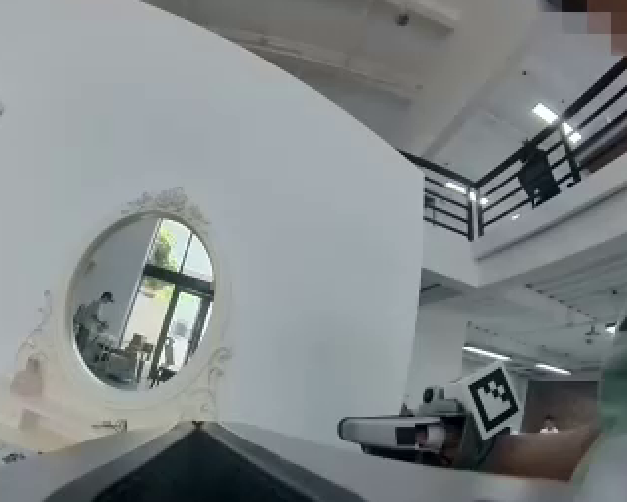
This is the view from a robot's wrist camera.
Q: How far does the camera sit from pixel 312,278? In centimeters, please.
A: About 96.6 centimeters
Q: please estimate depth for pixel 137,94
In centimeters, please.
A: About 101.7 centimeters
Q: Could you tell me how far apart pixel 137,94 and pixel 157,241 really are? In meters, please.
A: About 0.679 meters
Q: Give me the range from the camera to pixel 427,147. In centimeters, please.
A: About 486.4 centimeters
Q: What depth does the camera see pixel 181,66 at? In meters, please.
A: About 1.125 meters
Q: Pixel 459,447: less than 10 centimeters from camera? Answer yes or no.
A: No
